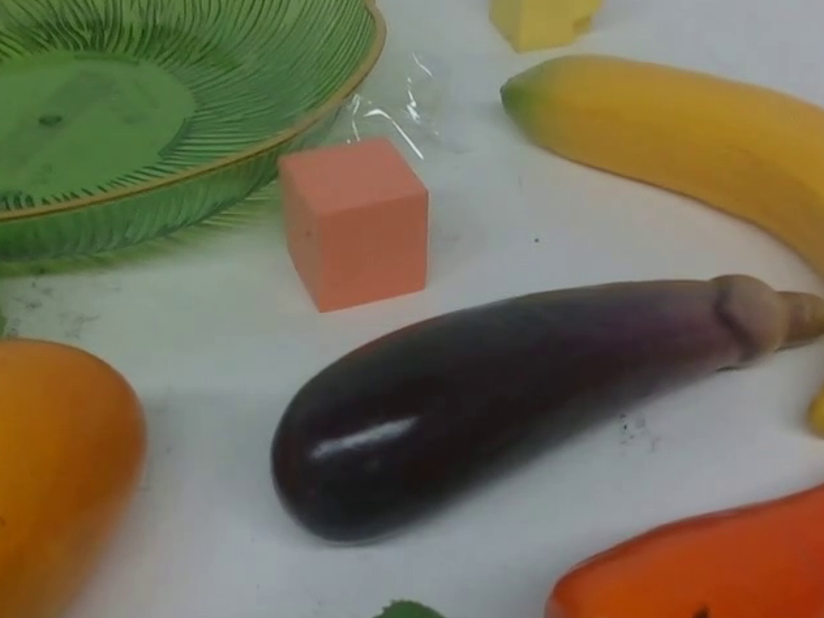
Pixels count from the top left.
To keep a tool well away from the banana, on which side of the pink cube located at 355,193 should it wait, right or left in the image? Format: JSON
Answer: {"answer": "left"}
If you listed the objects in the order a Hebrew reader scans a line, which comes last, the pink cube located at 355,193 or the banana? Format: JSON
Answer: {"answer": "the pink cube"}
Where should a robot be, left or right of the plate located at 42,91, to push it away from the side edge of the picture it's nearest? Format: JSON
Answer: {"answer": "left"}
